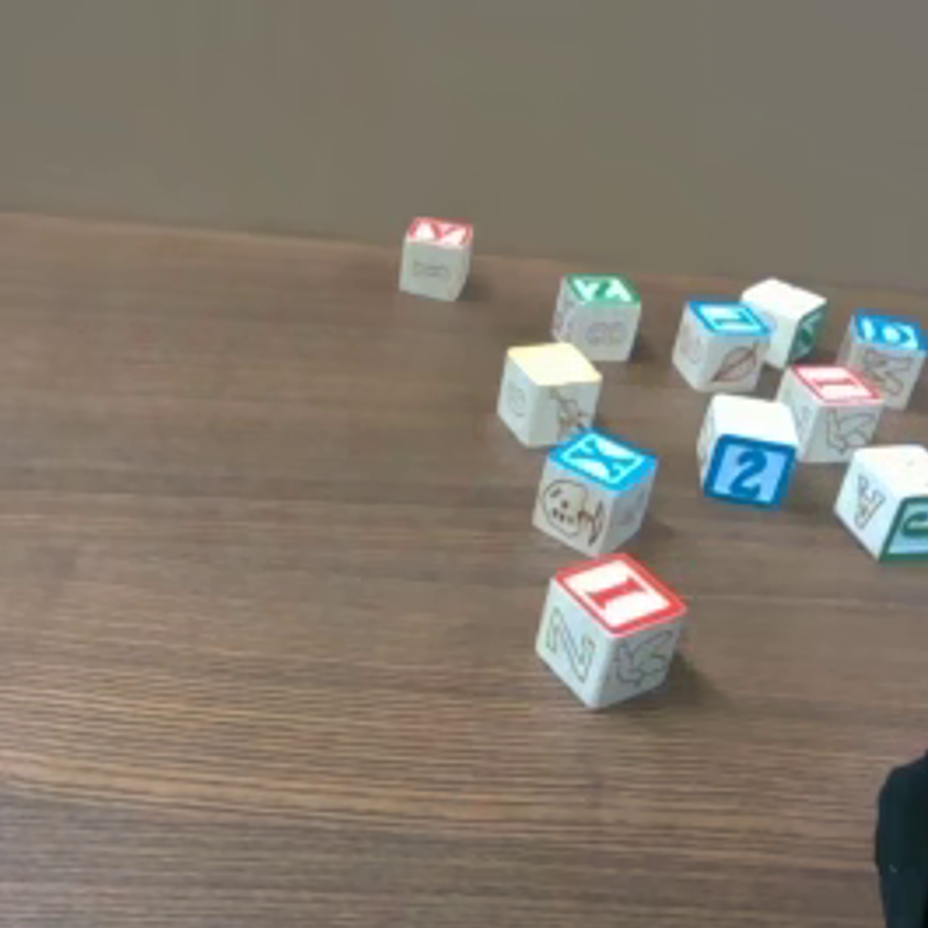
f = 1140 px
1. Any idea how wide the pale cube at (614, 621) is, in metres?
0.046
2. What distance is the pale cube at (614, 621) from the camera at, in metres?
0.327
